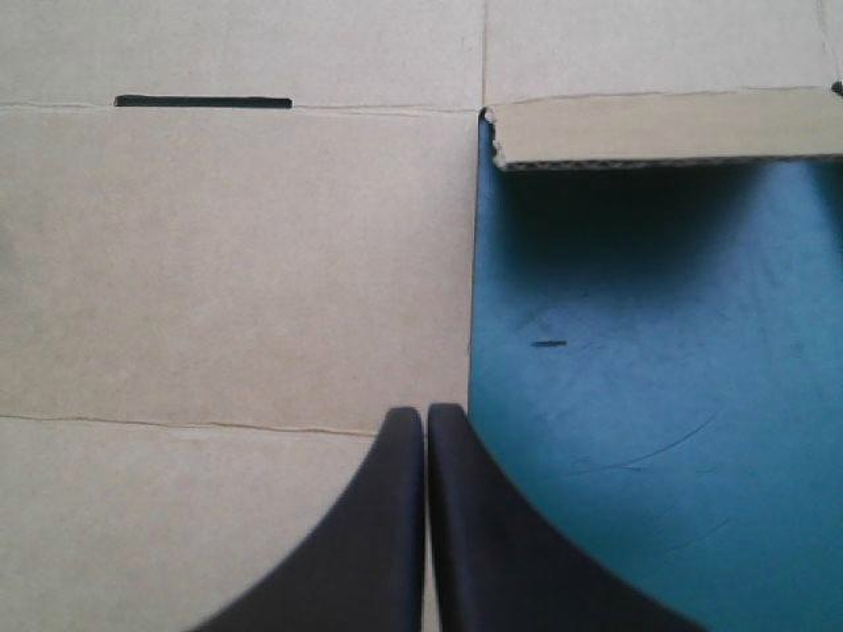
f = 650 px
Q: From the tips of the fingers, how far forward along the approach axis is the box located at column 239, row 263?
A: 9 cm in the pointing direction.
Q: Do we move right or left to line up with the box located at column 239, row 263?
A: The answer is left.
